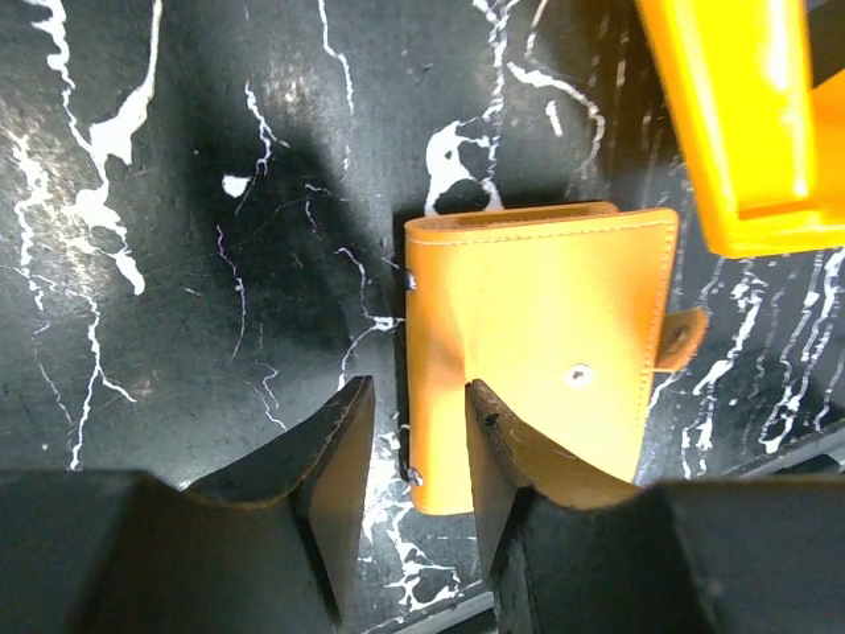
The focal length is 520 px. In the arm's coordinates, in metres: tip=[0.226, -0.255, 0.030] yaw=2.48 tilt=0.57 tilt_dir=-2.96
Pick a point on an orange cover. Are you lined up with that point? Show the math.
Orange cover: at (538, 303)
Where the gripper would land: (405, 372)
Error right in the picture ≈ 0.035 m
Error up in the picture ≈ 0.023 m
Picture right, in the arm's axes = (cos(yaw), sin(yaw)) = (cos(2.48), sin(2.48)) = (-0.789, 0.614)
Picture up, in the arm's axes = (-sin(yaw), cos(yaw)) = (-0.614, -0.789)
Move = error right × picture right + error up × picture up = 0.035 × (-0.789, 0.614) + 0.023 × (-0.614, -0.789) = (-0.042, 0.003) m
New position = tip + move = (0.226, -0.255) + (-0.042, 0.003) = (0.184, -0.252) m
Length of the move = √((-0.042)² + 0.003²) = 0.042 m
Lined up (within 0.02 m)? 0.042 ≥ 0.02, so no
